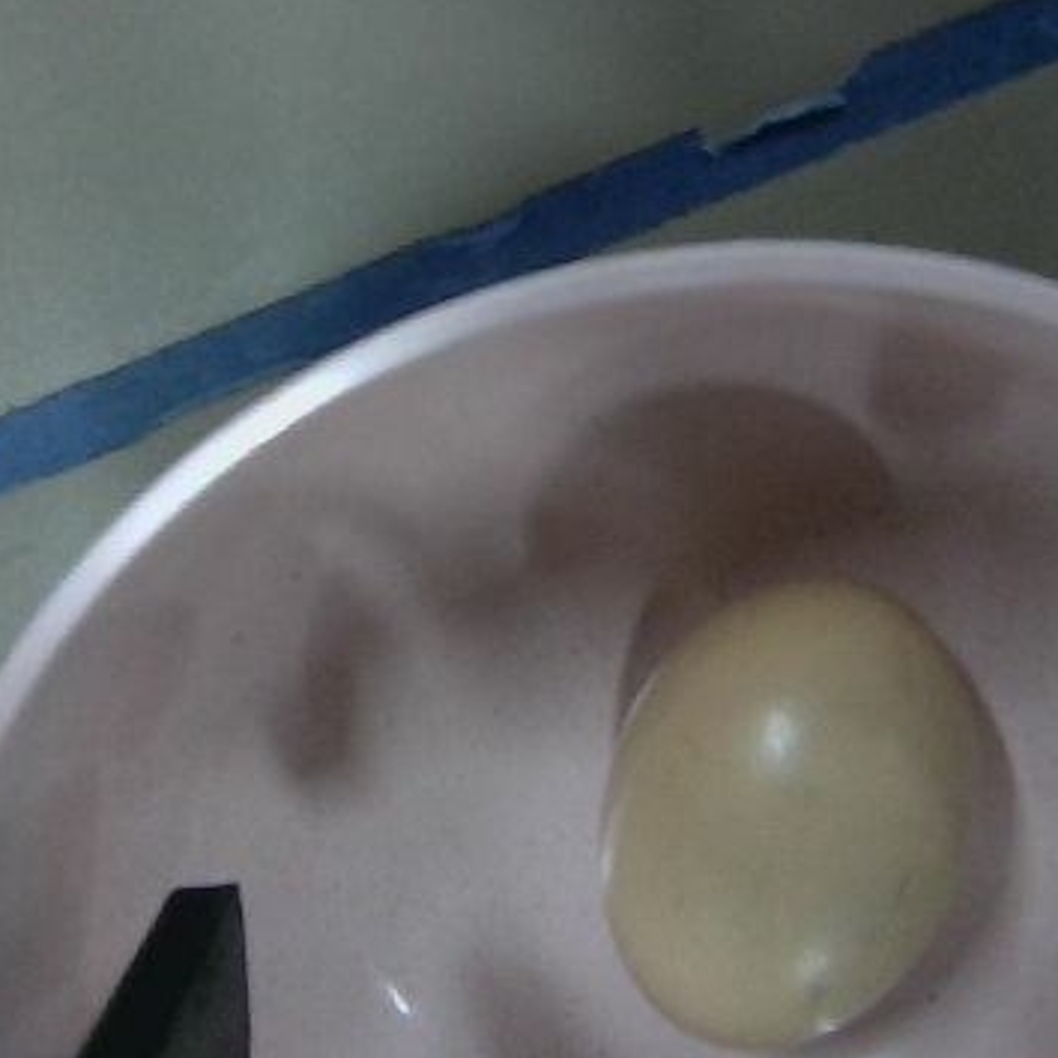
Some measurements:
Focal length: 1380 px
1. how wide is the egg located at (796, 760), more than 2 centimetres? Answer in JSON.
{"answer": true}
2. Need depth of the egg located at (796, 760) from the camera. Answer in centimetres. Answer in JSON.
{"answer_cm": 15.4}
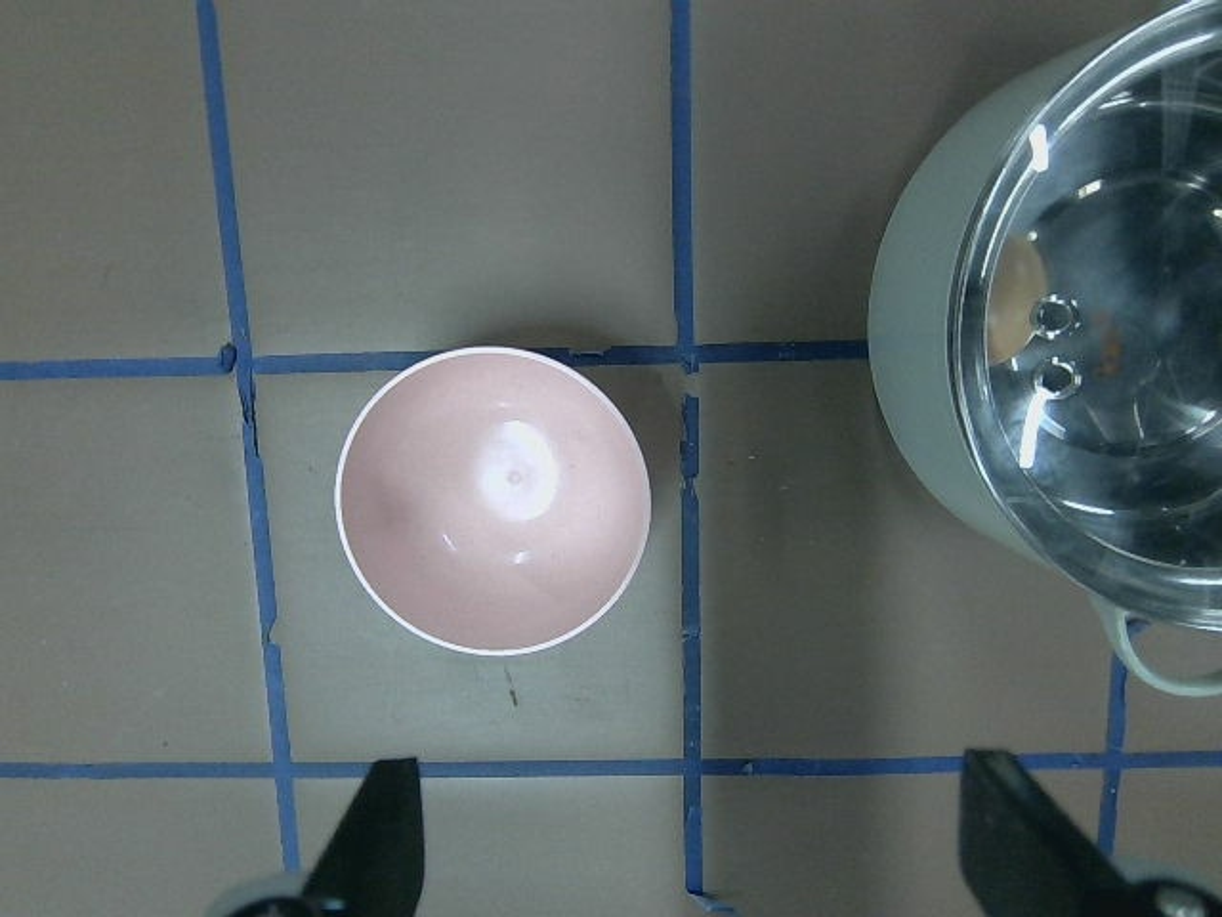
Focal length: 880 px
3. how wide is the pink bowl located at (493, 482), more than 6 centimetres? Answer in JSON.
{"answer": true}
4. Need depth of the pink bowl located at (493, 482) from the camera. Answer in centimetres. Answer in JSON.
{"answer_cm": 47.2}
